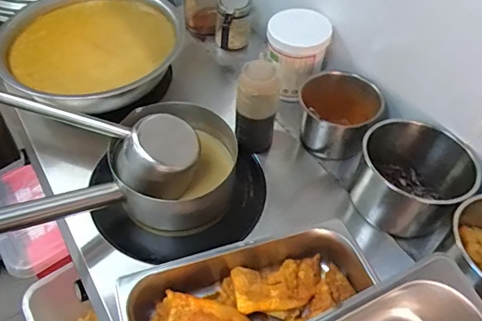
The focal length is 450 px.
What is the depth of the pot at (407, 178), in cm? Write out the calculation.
Endpoints: (352, 179), (481, 178)
True span ≈ 19.9 cm
Span in pixels = √((481 − 352)² + (179 − 178)²) = 129 px
Depth = focal length × true span / span in pixels = 450 × 19.9 / 129 = 69.4 cm
